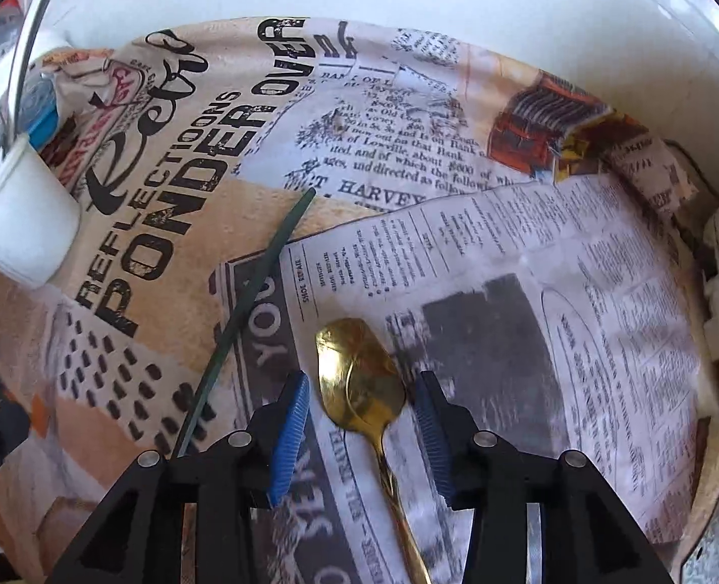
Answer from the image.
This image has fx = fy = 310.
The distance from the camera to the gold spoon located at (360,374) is 11.6 centimetres.
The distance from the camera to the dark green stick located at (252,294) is 13.9 centimetres.
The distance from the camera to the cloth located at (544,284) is 14.3 centimetres.
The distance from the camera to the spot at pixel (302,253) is 14.9 centimetres.
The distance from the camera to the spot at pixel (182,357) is 12.7 centimetres.
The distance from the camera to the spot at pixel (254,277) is 14.3 centimetres.
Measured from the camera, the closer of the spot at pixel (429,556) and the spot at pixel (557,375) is the spot at pixel (429,556).
